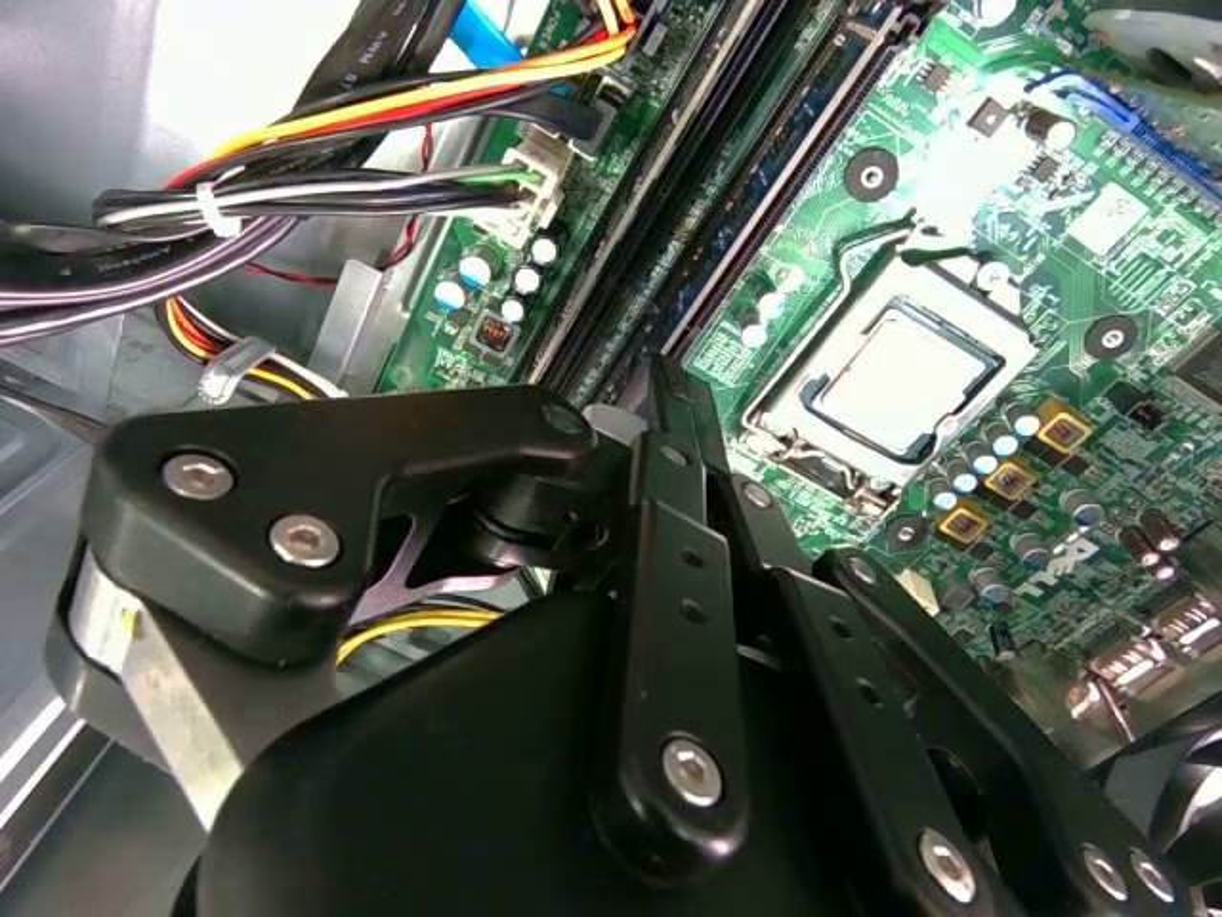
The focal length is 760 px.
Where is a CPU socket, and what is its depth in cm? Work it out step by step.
Pixel: (919, 344)
Endpoints: (792, 470), (996, 266)
Size in pixels = sqrt((996 - 792)**2 + (470 - 266)**2) = 288 px
True size ~ 7.3 cm
Depth = focal length * true size / size in pixels = 760 * 7.3 / 288 = 19.3 cm
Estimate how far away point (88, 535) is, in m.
0.07
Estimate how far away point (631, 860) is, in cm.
6.1
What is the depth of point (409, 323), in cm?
20.6
